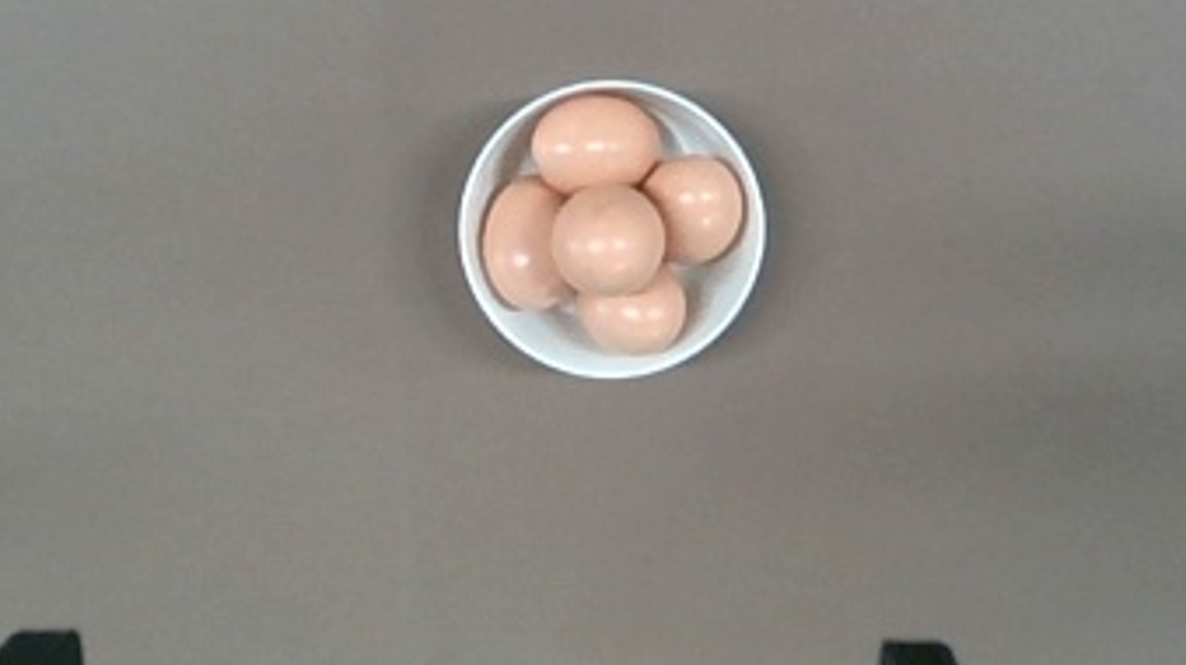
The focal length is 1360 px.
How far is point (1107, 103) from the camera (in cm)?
56.3
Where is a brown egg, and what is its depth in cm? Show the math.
Pixel: (610, 239)
Opposite edges: (554, 239), (662, 239)
Span in pixels = 662 - 554 = 108 px
Actual span ≈ 4.1 cm
Distance from the camera = focal length * actual span / span in pixels = 1360 * 4.1 / 108 = 51.6 cm
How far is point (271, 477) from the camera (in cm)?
59.6
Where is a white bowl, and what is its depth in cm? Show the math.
Pixel: (554, 337)
Opposite edges: (460, 229), (764, 229)
Span in pixels = 764 - 460 = 304 px
Actual span ≈ 12.1 cm
Distance from the camera = focal length * actual span / span in pixels = 1360 * 12.1 / 304 = 54.1 cm
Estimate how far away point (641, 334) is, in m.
0.53
